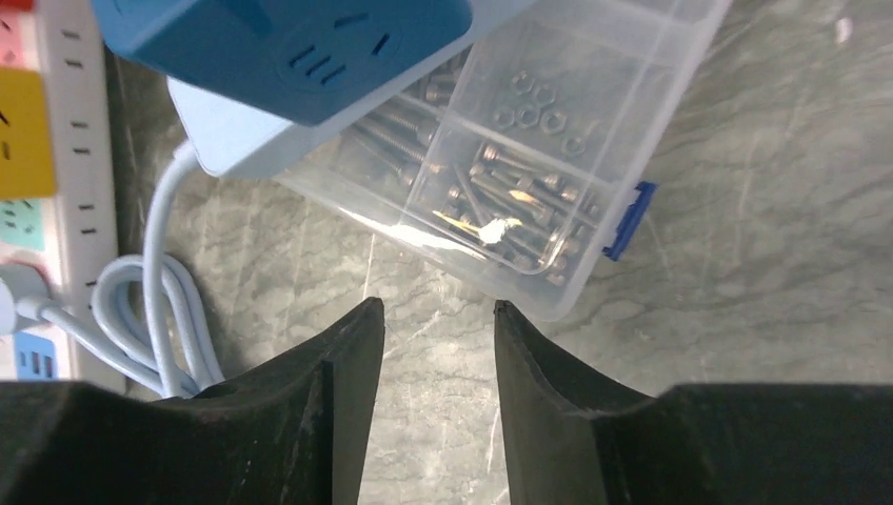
Prompt: If the gripper moved a little to the left in this view, would it get closer to the yellow cube adapter? Return JSON.
Response: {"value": "yes"}

Prompt: Is the yellow cube adapter in the direction the gripper goes when it moves left in the camera image? Return JSON.
Response: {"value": "yes"}

Prompt: If y coordinates were measured upward from the bottom edge of the photo, which of the yellow cube adapter or the plug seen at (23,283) would have the larger y? Return JSON.
Response: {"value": "the yellow cube adapter"}

Prompt: If the gripper must move toward the plug, should it shift right or left in this view? Return JSON.
Response: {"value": "left"}

Prompt: From the wrist camera's view, on which side of the gripper, left or right, could another object sit while sharing the plug's side? Return JSON.
Response: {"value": "left"}

